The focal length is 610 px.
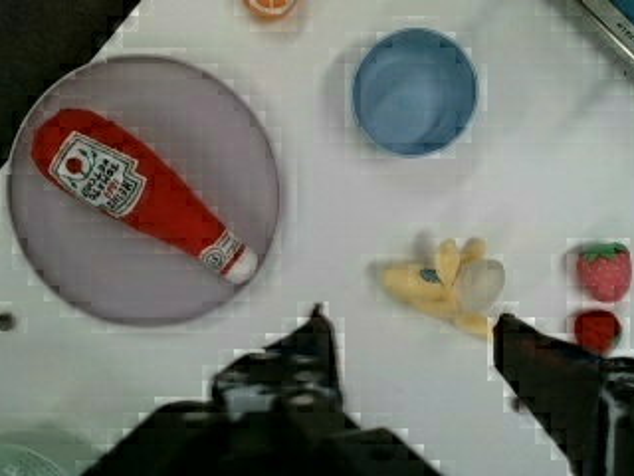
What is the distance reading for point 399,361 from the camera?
23.60 inches

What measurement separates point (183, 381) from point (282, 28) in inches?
14.06

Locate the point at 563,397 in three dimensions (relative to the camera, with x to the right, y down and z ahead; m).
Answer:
(0.056, 0.036, 0.141)

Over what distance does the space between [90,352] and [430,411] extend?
13.15 inches

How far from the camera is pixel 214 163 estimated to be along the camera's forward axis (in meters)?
0.587

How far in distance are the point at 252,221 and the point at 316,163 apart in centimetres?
8.4

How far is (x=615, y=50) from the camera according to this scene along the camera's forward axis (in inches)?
24.37

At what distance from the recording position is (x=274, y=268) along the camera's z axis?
594 millimetres

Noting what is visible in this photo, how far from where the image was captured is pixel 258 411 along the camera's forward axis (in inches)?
4.27

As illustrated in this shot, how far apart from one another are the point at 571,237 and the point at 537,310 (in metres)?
0.080

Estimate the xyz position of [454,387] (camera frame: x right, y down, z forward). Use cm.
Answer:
(13.4, 14.6, 60.3)

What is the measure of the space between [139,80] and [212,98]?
0.235ft

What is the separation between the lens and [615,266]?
59.7 centimetres

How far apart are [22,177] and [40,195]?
0.074 feet

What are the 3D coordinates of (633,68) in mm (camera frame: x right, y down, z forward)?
(316, -169, 621)

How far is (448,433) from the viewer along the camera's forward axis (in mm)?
601

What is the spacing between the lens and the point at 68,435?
579 millimetres

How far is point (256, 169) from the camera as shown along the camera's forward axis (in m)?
0.597
